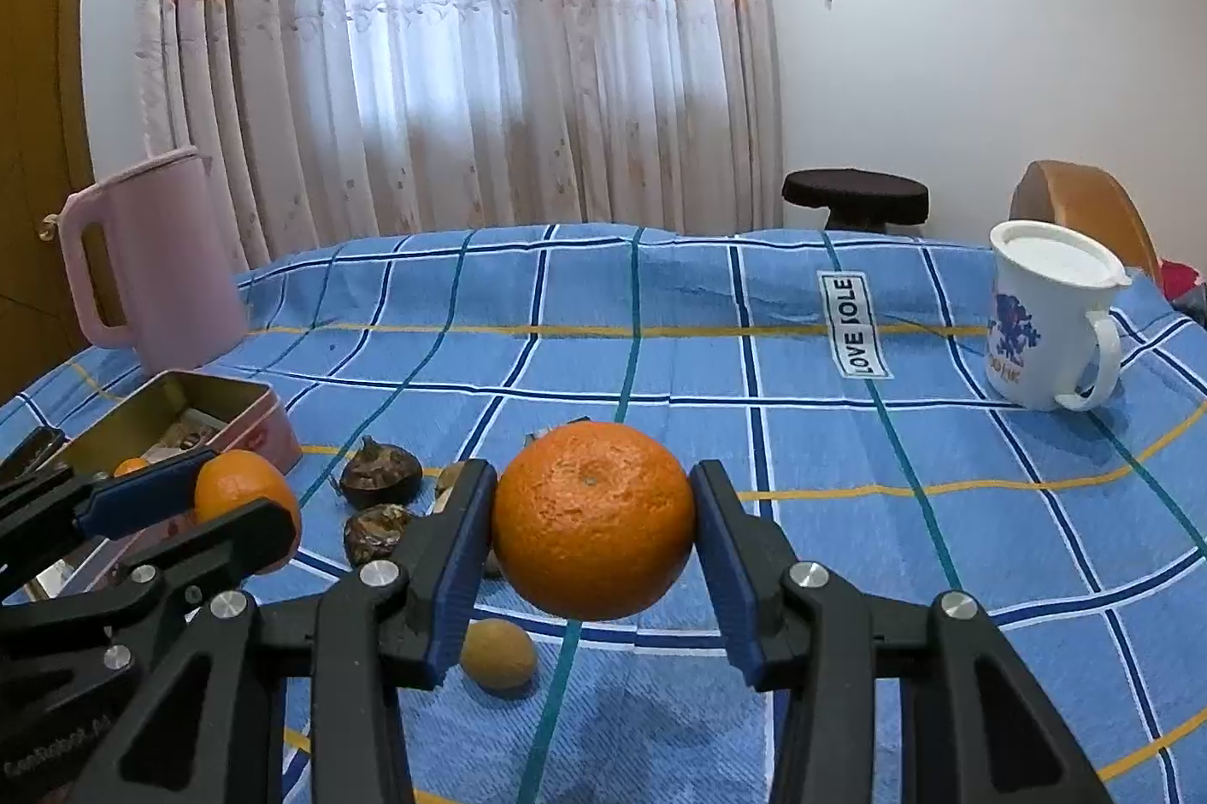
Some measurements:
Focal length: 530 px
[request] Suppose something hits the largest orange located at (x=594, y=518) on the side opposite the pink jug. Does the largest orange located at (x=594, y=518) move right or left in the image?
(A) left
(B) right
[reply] A
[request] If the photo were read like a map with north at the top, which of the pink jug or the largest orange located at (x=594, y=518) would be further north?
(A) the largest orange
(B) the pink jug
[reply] B
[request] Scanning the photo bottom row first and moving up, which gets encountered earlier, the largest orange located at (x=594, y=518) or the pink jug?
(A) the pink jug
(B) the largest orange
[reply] B
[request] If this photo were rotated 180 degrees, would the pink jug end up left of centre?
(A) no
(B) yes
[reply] A
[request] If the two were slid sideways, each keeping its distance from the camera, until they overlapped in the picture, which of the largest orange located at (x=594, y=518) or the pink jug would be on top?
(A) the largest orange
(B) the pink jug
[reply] A
